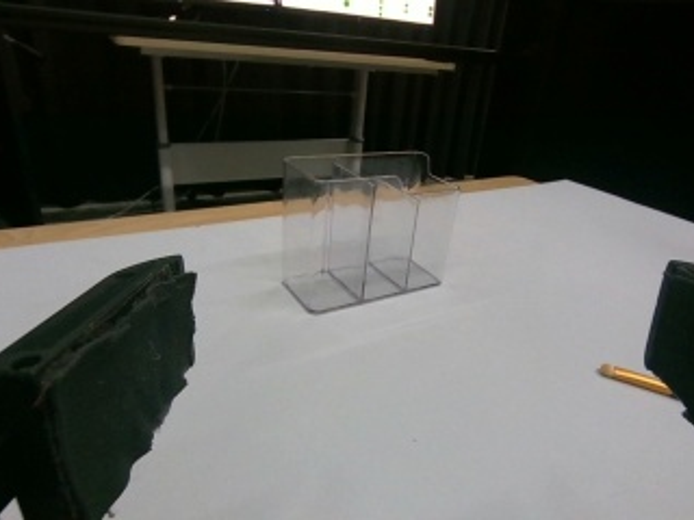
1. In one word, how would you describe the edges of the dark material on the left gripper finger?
Ragged
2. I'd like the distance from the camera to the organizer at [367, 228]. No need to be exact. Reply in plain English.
13 in or so.
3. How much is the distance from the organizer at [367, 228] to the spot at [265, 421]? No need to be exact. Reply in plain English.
Around 6 in.
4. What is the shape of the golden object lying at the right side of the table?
Long and slender
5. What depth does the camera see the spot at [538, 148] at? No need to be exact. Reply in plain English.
The spot at [538, 148] sits about 62 in away.
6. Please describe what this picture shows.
A clear plastic organizer with several compartments stands on a white-covered table between two dark gripper fingers, with a slender golden object lying at the right and another table in the dark background.
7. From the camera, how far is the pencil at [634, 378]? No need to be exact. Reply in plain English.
About 12 in from the camera.
